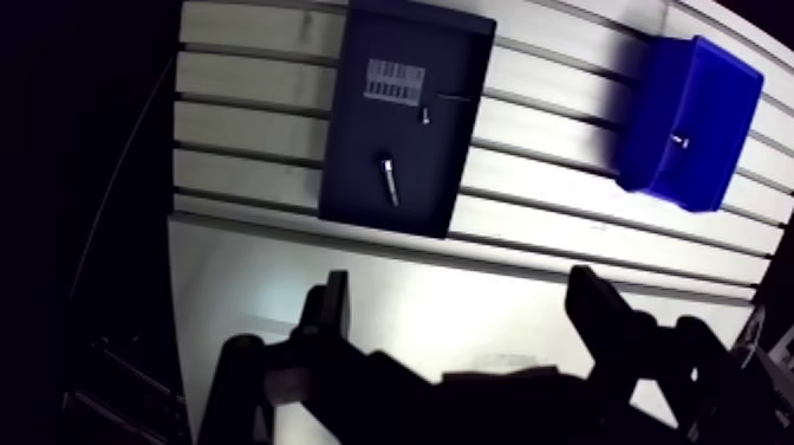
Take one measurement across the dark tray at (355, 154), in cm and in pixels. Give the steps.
True span ≈ 12.7 cm
Edge pixels: (333, 104), (472, 129)
Apparent span = √((472 − 333)² + (129 − 104)²) = 141 px
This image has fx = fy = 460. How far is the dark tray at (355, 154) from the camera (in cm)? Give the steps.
Depth = focal length × true span ÷ apparent span = 460 × 12.7 ÷ 141 = 41.4 cm
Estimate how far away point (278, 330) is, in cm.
50.2
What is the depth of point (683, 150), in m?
0.413
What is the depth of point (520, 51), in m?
0.387
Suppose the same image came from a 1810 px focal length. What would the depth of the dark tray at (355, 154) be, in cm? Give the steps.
Depth = focal length × true span ÷ apparent span = 1810 × 12.7 ÷ 141 = 163.0 cm
